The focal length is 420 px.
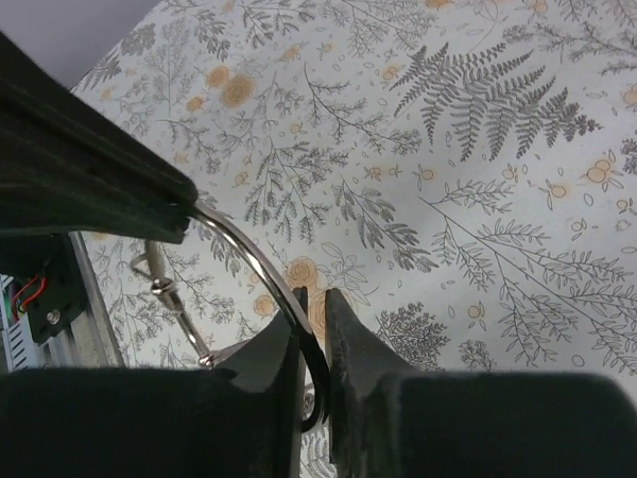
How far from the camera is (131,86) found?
1.692 ft

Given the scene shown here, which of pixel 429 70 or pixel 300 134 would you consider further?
pixel 300 134

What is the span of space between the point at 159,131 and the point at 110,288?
0.179 m

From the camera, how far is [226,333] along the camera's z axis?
0.335 metres

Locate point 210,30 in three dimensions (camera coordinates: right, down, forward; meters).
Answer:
(-0.126, -0.245, 0.488)

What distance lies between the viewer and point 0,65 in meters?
0.084

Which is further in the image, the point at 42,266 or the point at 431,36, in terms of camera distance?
the point at 42,266

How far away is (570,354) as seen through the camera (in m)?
0.236

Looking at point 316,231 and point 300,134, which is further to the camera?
point 300,134

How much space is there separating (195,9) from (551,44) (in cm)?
41.2

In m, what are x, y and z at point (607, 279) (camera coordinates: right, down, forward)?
(0.170, 0.024, 0.241)

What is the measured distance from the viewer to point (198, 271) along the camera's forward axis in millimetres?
370

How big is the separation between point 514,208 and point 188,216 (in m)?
0.233

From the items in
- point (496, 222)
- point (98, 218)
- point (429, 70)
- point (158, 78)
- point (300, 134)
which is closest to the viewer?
point (98, 218)

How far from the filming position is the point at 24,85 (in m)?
0.087

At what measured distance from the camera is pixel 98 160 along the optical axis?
9.9 centimetres

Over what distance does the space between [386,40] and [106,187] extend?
339 mm

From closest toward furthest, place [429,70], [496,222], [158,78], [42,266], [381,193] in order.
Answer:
1. [496,222]
2. [381,193]
3. [429,70]
4. [42,266]
5. [158,78]

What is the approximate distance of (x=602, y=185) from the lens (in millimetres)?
260

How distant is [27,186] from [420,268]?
0.792 ft

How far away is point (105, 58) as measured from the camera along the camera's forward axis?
22.33 inches

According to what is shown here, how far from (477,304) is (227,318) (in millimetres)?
193

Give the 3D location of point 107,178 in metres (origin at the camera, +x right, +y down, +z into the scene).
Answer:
(-0.050, -0.014, 0.099)
